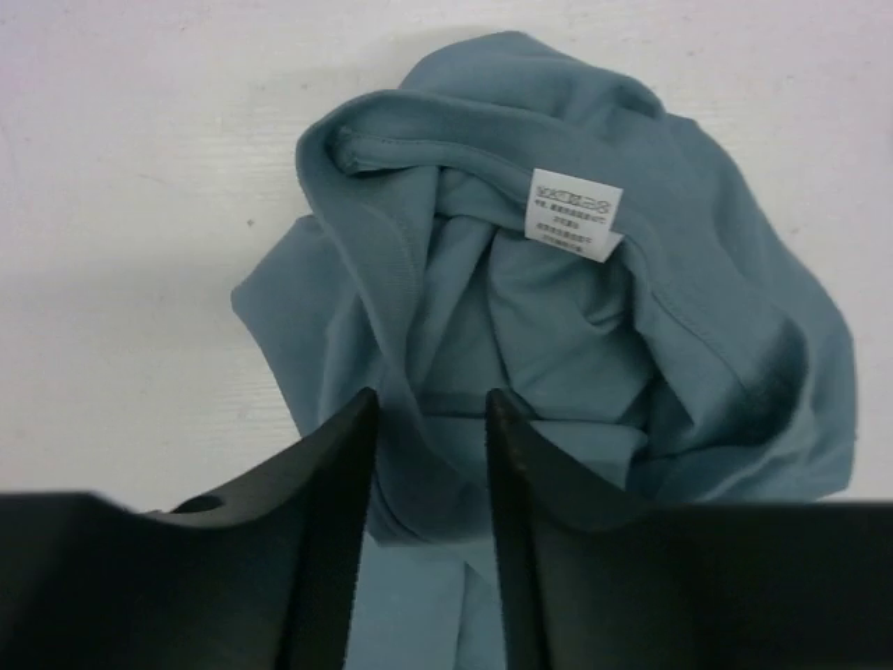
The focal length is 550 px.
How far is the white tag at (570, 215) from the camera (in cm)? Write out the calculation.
Actual size ≈ 2.4 cm
Edges: (527, 205), (611, 225)
Apparent size = √((611 − 527)² + (225 − 205)²) = 86 px
Depth = focal length × actual size / apparent size = 550 × 2.4 / 86 = 15.3 cm
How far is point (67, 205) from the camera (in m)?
0.24
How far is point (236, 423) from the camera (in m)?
0.27
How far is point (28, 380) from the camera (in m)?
0.26
